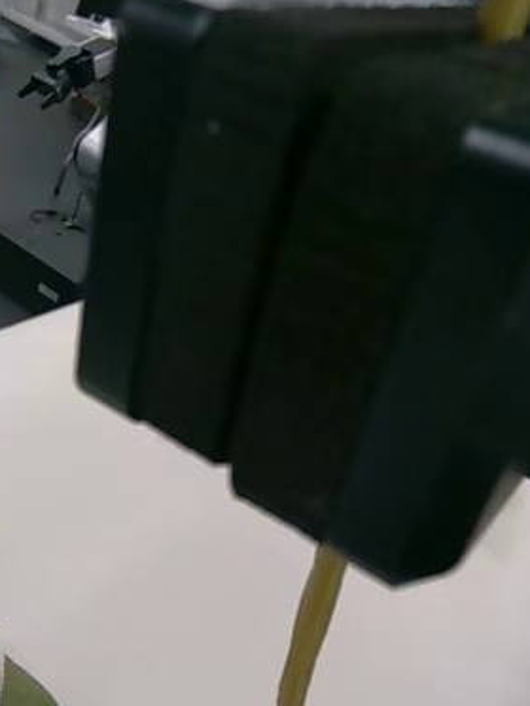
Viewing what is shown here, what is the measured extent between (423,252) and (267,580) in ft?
1.773

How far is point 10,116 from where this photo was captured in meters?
4.411

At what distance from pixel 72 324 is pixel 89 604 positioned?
39.6 cm

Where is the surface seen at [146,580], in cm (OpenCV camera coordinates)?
(-8.3, 15.9, 50.9)

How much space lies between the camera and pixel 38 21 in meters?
6.098

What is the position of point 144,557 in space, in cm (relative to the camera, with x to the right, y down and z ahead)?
(-8.7, 14.8, 52.7)

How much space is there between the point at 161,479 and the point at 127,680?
0.211m

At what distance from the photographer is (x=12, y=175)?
3.546 metres

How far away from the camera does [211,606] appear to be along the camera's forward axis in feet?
1.671

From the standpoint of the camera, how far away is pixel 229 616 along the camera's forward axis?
50.7 centimetres

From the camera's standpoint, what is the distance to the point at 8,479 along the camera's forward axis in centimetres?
54.7

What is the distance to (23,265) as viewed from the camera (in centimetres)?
241.4

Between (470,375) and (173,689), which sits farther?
(173,689)

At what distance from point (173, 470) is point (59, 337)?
0.217 meters

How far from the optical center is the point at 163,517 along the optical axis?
1.888 ft

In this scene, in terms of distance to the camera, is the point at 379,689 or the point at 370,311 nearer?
the point at 370,311

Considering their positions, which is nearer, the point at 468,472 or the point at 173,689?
the point at 468,472

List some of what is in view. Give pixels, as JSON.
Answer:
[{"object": "thin yellowish stem", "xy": [301, 663]}]
